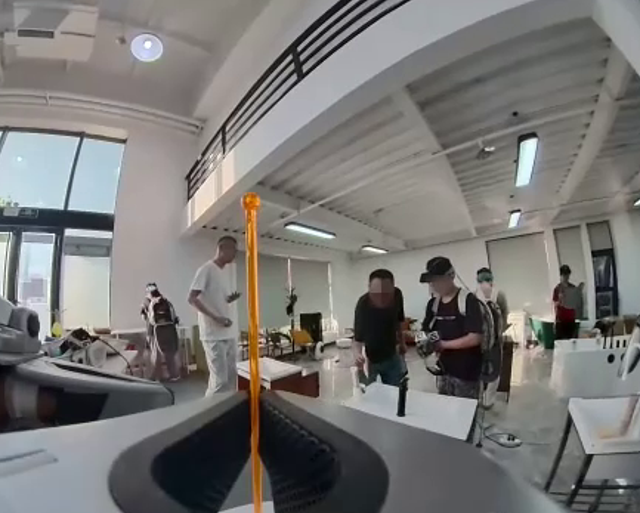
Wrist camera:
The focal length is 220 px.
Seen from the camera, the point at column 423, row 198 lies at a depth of 3.56 m.
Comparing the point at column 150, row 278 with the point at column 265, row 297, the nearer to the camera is the point at column 150, row 278.
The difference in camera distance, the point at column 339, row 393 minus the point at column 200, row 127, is -0.98 m.
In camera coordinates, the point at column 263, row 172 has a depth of 2.05 m.
